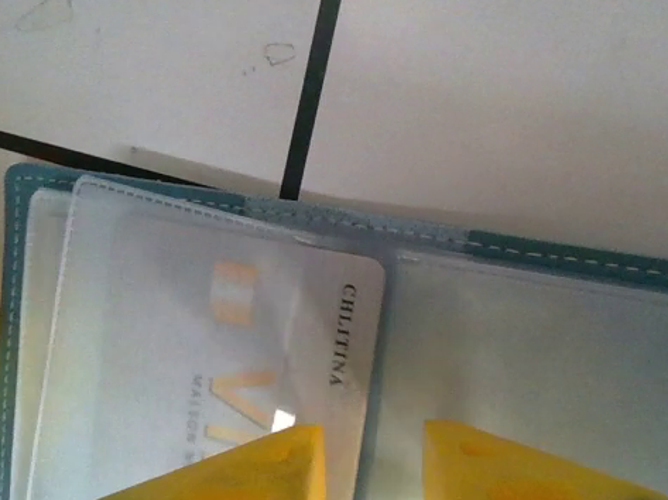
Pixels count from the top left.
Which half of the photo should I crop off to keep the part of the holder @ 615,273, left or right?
Left.
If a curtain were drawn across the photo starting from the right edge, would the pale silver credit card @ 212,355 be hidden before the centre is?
No.
